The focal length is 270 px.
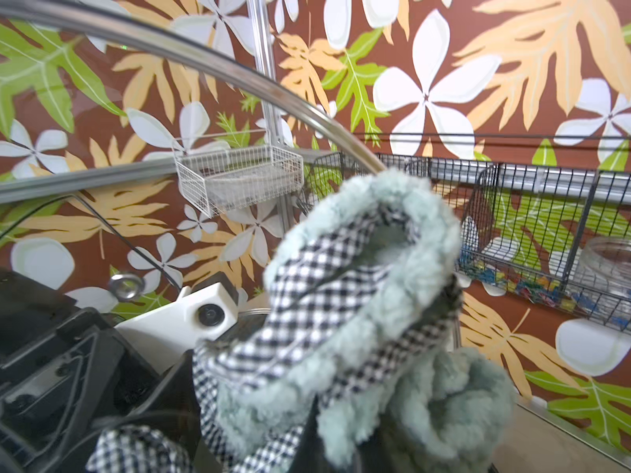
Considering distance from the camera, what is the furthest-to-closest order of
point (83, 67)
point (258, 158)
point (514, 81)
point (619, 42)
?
1. point (258, 158)
2. point (83, 67)
3. point (514, 81)
4. point (619, 42)

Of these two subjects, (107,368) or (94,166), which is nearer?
(107,368)

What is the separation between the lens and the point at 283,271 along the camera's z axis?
2.56 inches

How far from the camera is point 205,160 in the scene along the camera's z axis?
68.4 centimetres

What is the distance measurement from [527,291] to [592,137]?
0.206m

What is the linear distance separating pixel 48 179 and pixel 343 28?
609mm

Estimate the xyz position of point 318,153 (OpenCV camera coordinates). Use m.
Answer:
(0.010, -0.202, 0.691)

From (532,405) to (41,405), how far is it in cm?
67.7

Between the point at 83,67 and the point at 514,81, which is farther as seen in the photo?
the point at 83,67

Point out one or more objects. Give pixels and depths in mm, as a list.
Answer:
- bunched grey-teal cloth (350, 310): 60 mm

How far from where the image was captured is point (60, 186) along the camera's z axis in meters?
0.531

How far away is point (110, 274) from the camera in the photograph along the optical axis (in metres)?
0.640

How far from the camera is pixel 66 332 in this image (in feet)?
0.634

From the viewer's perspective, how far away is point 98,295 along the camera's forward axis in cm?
63.4

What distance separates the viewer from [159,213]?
676mm

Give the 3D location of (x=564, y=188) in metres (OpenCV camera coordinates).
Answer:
(0.334, -0.060, 0.326)

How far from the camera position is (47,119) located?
0.516 metres

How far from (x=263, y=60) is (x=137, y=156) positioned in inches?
15.43
